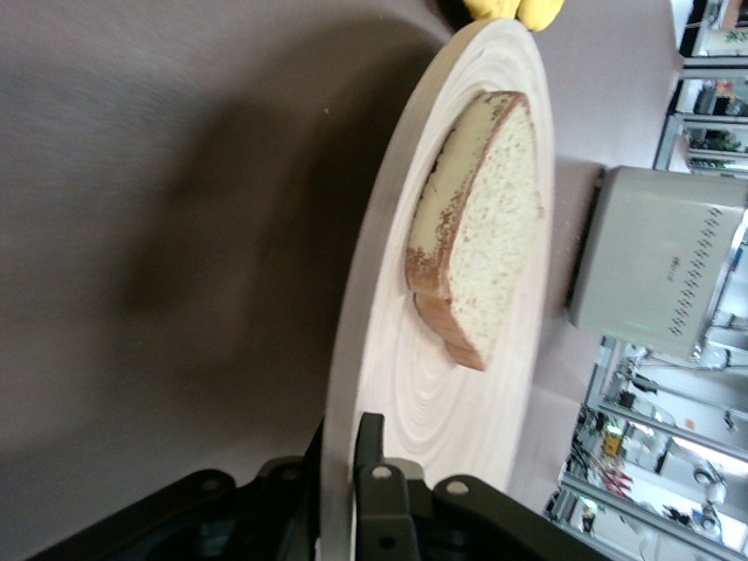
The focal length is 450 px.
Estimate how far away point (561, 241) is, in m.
0.548
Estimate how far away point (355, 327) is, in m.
0.115
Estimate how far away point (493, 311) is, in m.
0.243
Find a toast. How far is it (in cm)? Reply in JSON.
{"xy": [479, 223], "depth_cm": 18.7}
